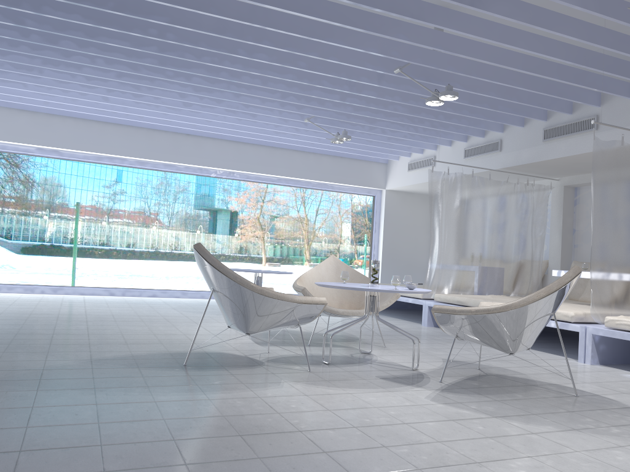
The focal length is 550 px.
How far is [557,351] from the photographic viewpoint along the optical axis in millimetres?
5006

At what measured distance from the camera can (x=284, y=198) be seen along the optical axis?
10.6 meters

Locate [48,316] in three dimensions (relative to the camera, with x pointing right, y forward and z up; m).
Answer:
(-2.55, 5.22, -0.77)

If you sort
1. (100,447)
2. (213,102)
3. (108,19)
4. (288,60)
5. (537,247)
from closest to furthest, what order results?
(100,447) < (108,19) < (288,60) < (213,102) < (537,247)

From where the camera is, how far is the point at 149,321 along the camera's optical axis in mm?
5281

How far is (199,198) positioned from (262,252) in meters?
1.57

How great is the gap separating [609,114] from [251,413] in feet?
16.2

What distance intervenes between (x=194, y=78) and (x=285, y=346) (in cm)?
306

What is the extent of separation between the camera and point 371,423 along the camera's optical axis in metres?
2.37

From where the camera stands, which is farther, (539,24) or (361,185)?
(361,185)

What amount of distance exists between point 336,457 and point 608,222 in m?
3.61

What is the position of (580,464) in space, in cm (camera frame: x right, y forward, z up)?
(98, 201, -85)

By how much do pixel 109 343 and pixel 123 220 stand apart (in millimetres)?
5894

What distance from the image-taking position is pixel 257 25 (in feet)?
13.7

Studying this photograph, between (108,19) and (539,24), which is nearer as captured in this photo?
(539,24)

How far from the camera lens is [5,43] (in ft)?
16.5

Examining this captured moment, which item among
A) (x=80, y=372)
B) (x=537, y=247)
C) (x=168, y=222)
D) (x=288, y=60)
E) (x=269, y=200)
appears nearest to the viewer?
(x=80, y=372)

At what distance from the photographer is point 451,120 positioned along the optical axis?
659 centimetres

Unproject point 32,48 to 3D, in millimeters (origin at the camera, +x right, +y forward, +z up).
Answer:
(-2647, 5109, 1754)

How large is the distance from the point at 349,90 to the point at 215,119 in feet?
7.50

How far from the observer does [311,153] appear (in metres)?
8.92

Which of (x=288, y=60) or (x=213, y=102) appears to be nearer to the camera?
(x=288, y=60)

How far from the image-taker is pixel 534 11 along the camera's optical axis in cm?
388
